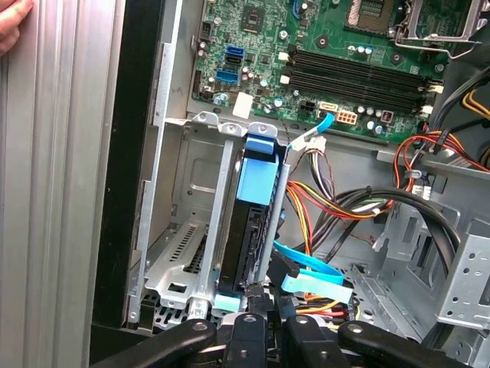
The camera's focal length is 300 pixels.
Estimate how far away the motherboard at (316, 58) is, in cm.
29.9
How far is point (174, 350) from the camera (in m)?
0.09
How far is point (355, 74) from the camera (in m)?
0.30
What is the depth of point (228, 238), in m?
0.20
